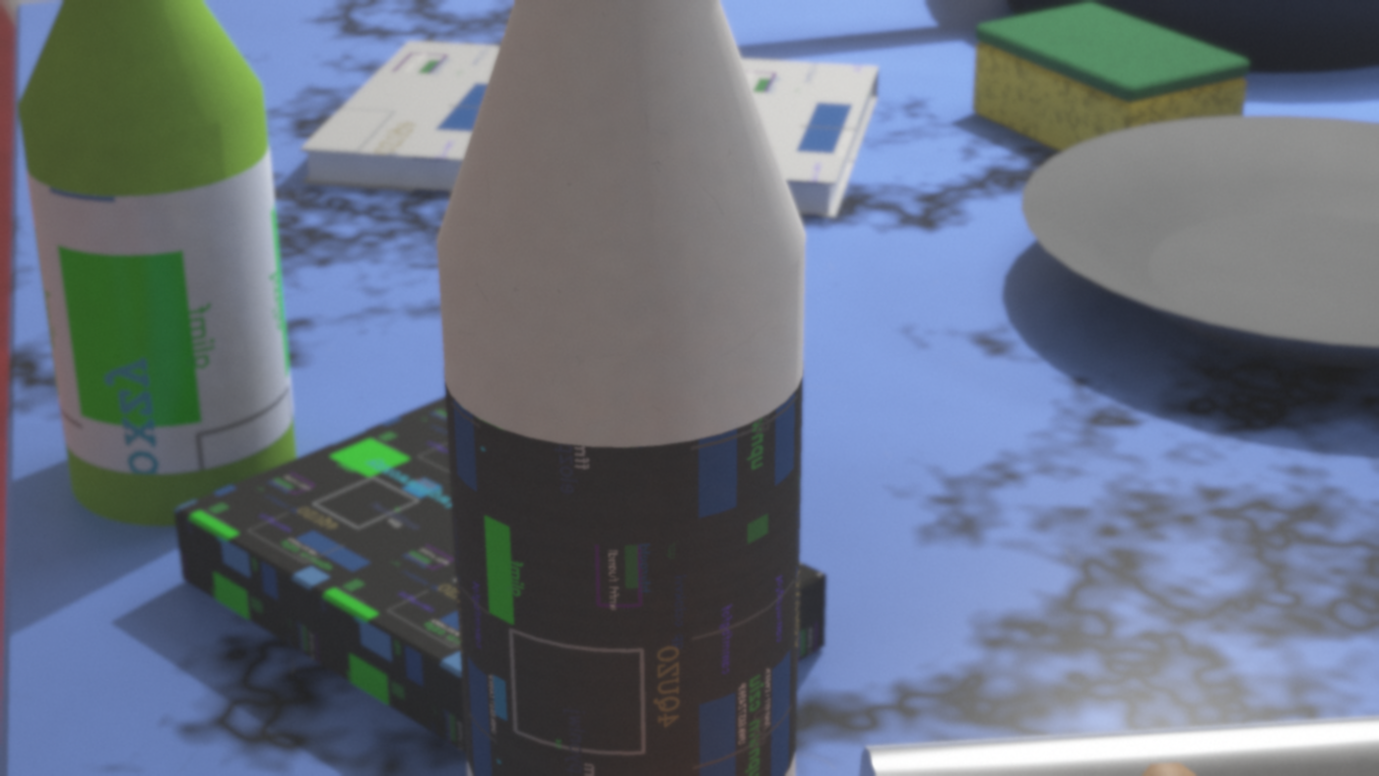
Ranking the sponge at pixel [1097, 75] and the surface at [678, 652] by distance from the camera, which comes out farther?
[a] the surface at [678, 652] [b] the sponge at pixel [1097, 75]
[b] the sponge at pixel [1097, 75]

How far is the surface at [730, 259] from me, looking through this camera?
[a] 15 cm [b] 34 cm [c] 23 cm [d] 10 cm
[b] 34 cm

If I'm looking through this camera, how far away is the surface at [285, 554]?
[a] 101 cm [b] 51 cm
[b] 51 cm

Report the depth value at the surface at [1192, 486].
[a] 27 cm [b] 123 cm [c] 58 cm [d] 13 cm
[c] 58 cm

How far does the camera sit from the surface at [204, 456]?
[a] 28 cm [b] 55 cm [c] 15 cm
[b] 55 cm

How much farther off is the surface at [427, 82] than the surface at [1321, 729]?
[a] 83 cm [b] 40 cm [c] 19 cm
[b] 40 cm

